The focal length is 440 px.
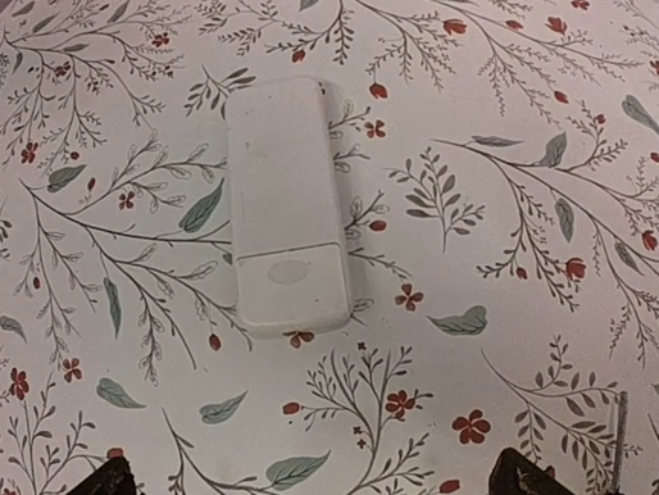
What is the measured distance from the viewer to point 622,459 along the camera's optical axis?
16.6cm

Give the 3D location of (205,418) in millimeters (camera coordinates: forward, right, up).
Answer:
(195, -59, -83)

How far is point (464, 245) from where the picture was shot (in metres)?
0.207

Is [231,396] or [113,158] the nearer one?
[231,396]

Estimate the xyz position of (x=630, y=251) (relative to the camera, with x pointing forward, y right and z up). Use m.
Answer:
(0.196, 0.160, -0.001)

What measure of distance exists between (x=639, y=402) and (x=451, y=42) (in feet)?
0.751

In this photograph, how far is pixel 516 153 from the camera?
8.61 inches

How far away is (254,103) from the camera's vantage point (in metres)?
0.224

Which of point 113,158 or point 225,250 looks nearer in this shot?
point 225,250

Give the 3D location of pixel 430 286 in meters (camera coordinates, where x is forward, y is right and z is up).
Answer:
(0.203, 0.048, -0.018)

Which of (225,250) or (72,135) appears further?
(72,135)

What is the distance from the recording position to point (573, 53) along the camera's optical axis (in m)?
0.235

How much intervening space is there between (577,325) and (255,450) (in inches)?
6.55

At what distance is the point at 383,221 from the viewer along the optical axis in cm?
21.5

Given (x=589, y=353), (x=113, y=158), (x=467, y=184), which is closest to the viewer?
(x=589, y=353)

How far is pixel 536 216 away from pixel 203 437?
200 mm

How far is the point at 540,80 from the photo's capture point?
0.231 m

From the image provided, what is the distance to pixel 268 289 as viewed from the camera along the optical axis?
19.6 cm

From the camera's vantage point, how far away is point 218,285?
0.215 metres

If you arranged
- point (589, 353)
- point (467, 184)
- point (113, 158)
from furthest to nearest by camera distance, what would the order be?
point (113, 158) → point (467, 184) → point (589, 353)

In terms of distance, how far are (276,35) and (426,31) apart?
96 mm

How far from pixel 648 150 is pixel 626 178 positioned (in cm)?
3.0

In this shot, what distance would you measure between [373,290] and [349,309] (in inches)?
0.73
